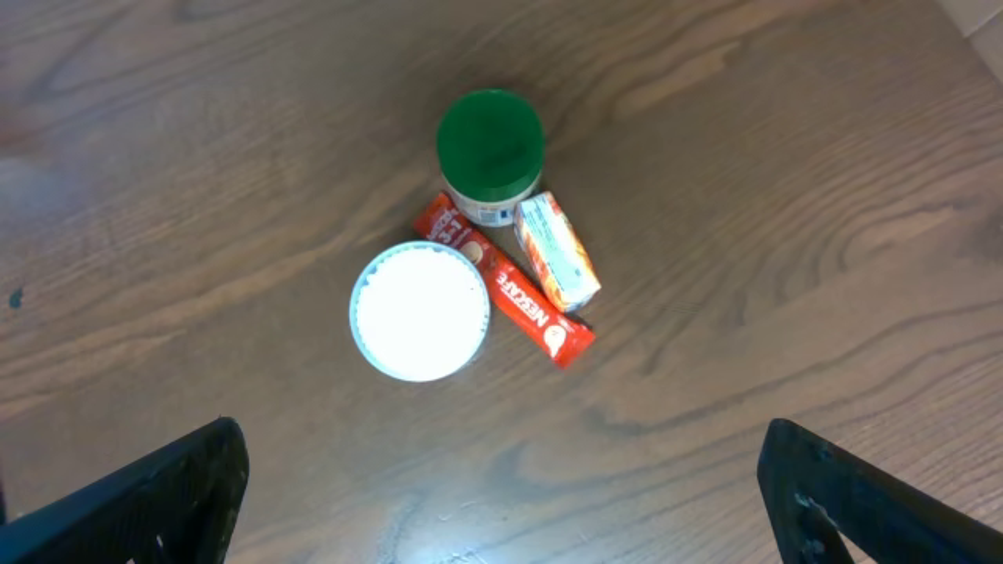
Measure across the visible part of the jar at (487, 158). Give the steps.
Real size: about 6.2 cm
Edge pixels: (439, 158), (543, 158)
Size in the image = 543 - 439 = 104 px
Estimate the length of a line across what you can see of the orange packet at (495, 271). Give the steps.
Real size: about 15.3 cm
Edge pixels: (428, 208), (580, 353)
Size in the image = sqrt((580 - 428)^2 + (353 - 208)^2) = 210 px
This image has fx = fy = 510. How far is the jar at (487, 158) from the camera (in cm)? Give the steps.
Depth = focal length * real size / size in the image = 510 * 6.2 / 104 = 30.4 cm
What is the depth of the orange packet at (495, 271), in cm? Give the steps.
Depth = focal length * real size / size in the image = 510 * 15.3 / 210 = 37.2 cm
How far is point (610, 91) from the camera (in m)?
0.399
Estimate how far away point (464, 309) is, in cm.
28.7
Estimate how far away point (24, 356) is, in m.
0.378
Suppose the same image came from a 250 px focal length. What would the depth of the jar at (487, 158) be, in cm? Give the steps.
Depth = focal length * real size / size in the image = 250 * 6.2 / 104 = 14.9 cm
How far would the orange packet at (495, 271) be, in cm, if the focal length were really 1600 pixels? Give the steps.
Depth = focal length * real size / size in the image = 1600 * 15.3 / 210 = 116.6 cm
